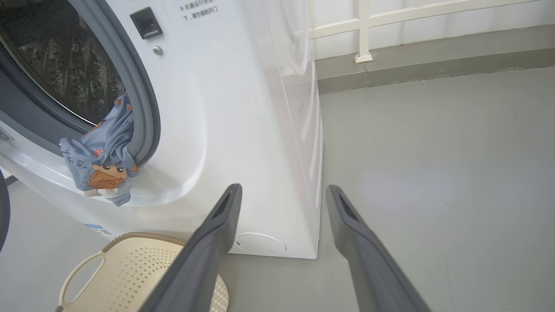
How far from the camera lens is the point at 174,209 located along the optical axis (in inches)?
14.09

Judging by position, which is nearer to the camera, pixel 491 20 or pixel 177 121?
pixel 177 121

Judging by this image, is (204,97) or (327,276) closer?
(204,97)

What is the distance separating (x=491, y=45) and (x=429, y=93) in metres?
0.326

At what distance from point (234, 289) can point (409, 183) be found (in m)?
0.467

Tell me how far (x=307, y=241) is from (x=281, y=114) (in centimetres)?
23.7

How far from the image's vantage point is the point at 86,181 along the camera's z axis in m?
0.264

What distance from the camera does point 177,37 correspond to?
16.6 cm

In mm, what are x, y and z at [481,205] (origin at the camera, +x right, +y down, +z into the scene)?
(426, 101, 422)

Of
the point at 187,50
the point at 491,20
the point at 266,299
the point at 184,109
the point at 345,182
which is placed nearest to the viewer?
the point at 187,50

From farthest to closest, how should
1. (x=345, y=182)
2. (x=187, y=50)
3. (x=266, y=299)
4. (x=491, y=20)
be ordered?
(x=491, y=20), (x=345, y=182), (x=266, y=299), (x=187, y=50)

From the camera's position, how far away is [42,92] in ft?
1.125

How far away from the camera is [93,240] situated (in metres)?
0.636

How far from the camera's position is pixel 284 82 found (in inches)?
8.82

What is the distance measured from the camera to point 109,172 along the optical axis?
28.4cm

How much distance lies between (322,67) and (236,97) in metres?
0.885

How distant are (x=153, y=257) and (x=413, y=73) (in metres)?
1.047

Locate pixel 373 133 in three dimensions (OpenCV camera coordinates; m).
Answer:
(0.308, -0.074, 0.671)

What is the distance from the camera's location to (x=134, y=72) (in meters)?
0.210

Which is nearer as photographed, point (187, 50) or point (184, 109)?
point (187, 50)

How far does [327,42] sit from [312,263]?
90.9cm

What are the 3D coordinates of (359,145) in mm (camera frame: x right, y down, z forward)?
(253, -34, 646)

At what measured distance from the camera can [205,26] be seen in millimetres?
156
